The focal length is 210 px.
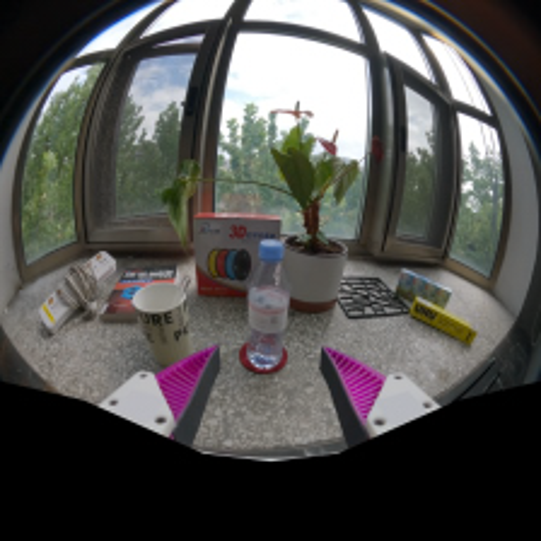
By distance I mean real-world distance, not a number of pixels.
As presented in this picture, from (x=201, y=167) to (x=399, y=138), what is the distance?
79.6 centimetres

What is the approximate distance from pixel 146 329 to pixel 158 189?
0.637 meters

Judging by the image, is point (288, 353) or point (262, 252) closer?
point (262, 252)

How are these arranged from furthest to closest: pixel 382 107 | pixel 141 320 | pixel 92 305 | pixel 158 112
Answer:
pixel 382 107, pixel 158 112, pixel 92 305, pixel 141 320

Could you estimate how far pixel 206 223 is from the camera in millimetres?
469

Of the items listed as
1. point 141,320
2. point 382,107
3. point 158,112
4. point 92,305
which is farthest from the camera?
point 382,107

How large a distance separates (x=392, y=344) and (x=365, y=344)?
0.234ft

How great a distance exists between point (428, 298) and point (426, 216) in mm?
619

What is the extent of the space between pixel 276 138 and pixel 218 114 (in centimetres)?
24.6

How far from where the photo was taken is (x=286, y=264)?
0.507 meters

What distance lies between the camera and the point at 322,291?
0.489 metres

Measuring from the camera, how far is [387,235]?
0.796 metres

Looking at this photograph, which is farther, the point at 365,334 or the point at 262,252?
the point at 365,334

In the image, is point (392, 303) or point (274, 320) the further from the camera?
point (392, 303)

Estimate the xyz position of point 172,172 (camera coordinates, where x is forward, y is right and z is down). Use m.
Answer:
(0.678, -0.373, -0.368)

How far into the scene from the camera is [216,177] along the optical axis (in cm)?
73.3

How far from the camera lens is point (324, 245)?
0.506 m

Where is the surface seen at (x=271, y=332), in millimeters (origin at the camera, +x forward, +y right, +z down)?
(298, 1, 90)

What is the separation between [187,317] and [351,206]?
2.683 ft

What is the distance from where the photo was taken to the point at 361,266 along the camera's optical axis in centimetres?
83.3

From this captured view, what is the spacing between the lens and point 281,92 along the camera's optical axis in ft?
2.001

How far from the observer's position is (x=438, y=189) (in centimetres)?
81.7

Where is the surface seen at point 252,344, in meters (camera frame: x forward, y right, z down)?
(0.318, -0.029, 0.117)
